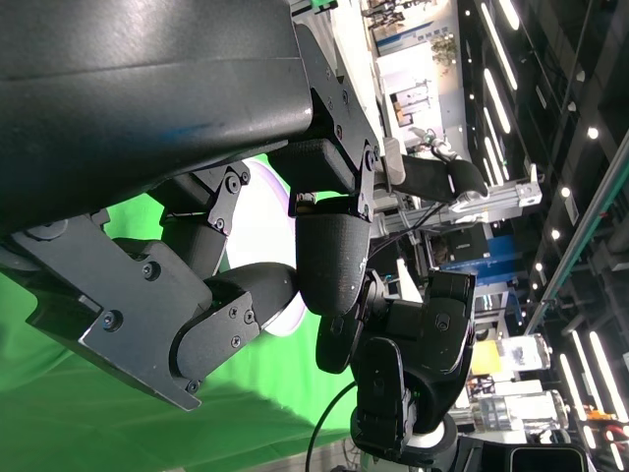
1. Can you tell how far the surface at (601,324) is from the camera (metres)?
4.74
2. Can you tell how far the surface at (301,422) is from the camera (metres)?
0.48
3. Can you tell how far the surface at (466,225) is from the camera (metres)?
2.92
